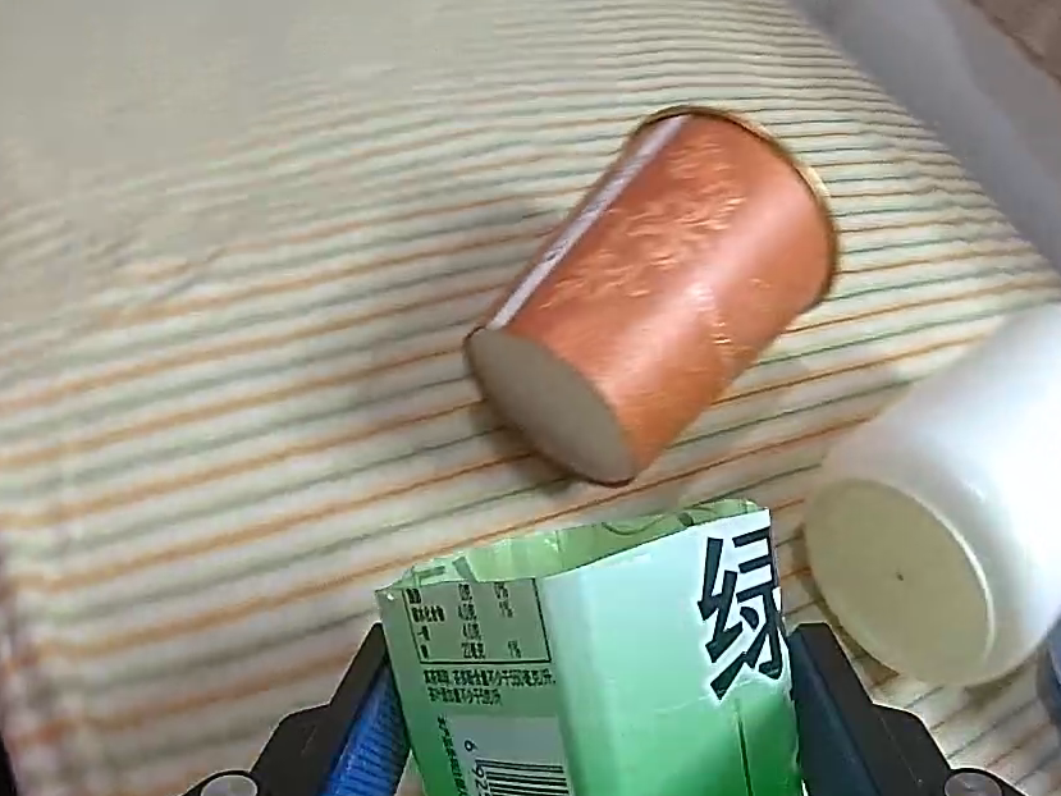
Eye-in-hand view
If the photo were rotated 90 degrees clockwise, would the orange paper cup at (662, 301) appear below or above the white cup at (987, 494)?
above
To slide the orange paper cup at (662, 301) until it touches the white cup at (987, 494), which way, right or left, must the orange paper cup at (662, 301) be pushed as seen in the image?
right
